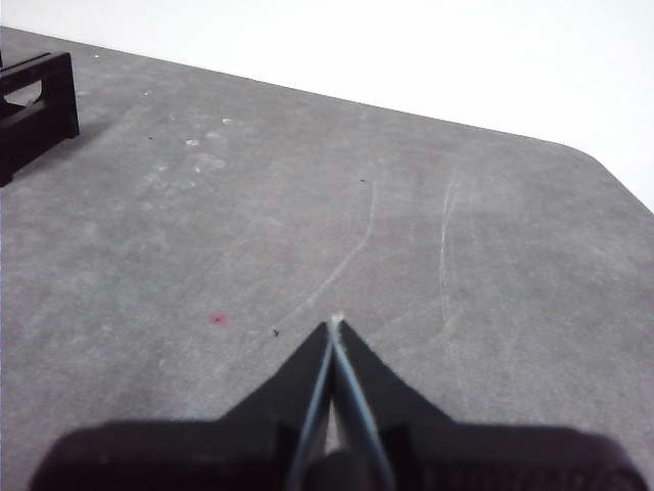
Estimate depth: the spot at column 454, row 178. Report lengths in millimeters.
The distance from the camera to the spot at column 454, row 178 is 552mm.
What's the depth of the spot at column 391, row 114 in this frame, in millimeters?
The distance from the camera to the spot at column 391, row 114 is 723mm.
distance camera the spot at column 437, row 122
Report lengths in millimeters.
Relative to the camera, the spot at column 437, row 122 sits at a depth of 733mm.
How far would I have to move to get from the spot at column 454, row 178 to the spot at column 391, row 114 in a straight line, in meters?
The direct distance between the spot at column 454, row 178 and the spot at column 391, row 114 works out to 0.219m.
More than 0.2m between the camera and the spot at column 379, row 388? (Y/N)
N
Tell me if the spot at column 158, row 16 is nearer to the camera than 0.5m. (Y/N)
N
